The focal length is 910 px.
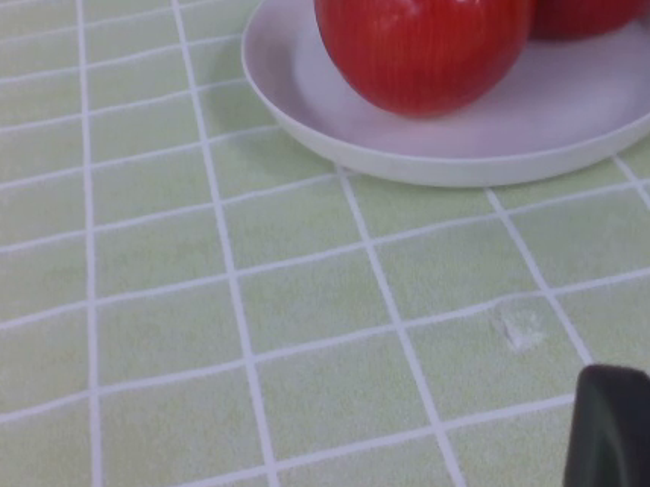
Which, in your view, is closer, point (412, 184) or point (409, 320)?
point (409, 320)

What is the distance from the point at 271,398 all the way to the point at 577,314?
9.6 centimetres

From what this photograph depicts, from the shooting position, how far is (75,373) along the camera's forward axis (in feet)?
0.942

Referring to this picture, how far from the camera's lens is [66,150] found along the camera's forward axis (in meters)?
0.377

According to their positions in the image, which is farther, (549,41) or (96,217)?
(549,41)

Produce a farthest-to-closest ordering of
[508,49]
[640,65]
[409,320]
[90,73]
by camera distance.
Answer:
[90,73] > [640,65] > [508,49] > [409,320]

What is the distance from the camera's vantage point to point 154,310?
0.304 m

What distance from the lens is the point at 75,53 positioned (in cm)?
43.4

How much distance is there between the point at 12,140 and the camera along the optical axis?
0.387m

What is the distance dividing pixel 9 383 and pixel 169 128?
135mm

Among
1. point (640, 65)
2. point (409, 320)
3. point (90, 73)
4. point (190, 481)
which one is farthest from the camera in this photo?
point (90, 73)

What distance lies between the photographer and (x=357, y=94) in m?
0.379

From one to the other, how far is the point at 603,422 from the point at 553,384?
6.63 inches

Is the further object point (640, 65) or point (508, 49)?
point (640, 65)

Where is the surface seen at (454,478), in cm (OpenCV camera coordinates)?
(3.4, 6.2, 24.5)

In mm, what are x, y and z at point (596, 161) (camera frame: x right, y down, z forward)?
(94, -28, 322)

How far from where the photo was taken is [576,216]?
0.313 metres

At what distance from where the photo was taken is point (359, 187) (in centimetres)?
33.8

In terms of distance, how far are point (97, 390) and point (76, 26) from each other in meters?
0.238

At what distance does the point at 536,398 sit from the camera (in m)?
0.261

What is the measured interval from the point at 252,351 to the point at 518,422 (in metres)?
0.083

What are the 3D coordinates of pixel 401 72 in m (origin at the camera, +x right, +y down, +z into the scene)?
(0.027, -0.060, 0.319)
